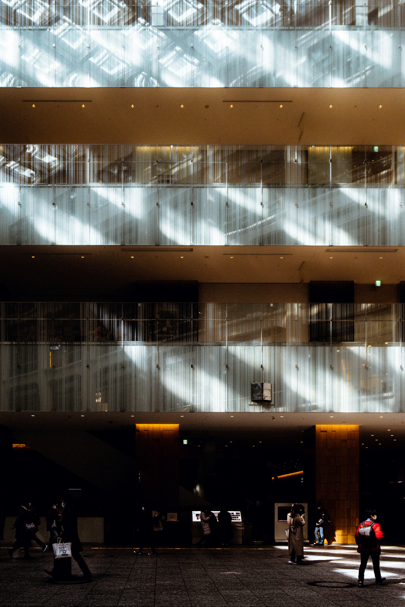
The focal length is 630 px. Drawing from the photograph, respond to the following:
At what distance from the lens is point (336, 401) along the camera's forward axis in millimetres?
21062

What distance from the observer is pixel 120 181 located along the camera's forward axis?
22.2 m

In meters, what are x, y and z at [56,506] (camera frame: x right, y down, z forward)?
(-4.37, 6.05, 18.72)

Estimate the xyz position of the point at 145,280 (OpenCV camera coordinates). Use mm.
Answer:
(-2321, -953, 25562)

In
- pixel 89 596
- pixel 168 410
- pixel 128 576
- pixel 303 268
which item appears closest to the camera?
pixel 89 596

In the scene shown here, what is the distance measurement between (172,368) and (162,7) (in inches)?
508

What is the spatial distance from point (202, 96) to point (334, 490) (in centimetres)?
1570

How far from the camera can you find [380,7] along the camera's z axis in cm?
2245

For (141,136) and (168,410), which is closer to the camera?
(168,410)

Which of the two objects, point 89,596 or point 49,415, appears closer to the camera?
point 89,596

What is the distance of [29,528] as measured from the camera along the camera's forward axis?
1767 centimetres

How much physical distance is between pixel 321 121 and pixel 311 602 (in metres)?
18.4

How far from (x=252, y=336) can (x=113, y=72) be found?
412 inches

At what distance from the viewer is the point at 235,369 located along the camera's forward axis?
2128 cm

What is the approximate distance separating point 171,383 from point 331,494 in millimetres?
8295

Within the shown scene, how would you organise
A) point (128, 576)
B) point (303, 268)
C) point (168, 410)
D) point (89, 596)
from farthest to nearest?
point (303, 268) → point (168, 410) → point (128, 576) → point (89, 596)

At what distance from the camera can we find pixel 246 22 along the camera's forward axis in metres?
22.5

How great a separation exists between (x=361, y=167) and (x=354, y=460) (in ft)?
36.8

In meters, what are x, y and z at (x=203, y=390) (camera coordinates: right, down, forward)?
(0.04, 2.93, 21.09)

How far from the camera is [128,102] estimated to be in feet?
75.6

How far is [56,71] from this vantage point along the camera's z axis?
22109 mm

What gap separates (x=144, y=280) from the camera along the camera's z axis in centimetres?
2558

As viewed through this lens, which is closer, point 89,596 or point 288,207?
point 89,596
